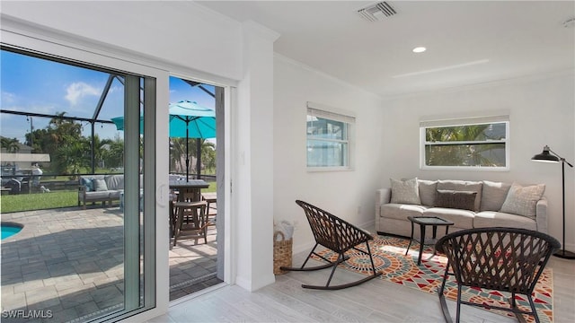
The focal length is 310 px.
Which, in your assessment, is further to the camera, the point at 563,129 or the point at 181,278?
the point at 563,129

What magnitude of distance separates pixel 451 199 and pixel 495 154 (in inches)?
45.3

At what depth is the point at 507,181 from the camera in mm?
4695

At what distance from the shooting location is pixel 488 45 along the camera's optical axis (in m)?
3.27

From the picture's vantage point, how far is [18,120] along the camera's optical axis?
1811 mm

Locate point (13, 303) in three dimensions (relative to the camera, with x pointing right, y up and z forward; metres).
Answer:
(-1.62, -0.84, 1.81)

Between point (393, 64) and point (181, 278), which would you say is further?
point (393, 64)

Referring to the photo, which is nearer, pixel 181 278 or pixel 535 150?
pixel 181 278

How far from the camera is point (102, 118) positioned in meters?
2.14

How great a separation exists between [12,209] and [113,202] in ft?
1.80

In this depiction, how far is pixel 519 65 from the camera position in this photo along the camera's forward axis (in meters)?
3.97

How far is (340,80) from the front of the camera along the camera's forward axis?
4691mm

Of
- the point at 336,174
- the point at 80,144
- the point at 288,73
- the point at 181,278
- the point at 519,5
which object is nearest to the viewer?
the point at 80,144

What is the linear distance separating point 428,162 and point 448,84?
1.40 metres

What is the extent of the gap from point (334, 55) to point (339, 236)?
209 cm

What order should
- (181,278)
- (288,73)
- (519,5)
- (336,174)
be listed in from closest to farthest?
(519,5), (181,278), (288,73), (336,174)

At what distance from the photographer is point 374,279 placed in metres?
3.10

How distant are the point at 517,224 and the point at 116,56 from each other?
4.58 metres

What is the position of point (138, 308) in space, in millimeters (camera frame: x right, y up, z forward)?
(-1105, -1091, 2271)

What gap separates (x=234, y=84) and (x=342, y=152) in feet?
8.69

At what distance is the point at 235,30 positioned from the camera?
2.83 m

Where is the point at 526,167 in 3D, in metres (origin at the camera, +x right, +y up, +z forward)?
(3.55, -0.09, 4.55)

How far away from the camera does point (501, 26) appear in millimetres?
2809
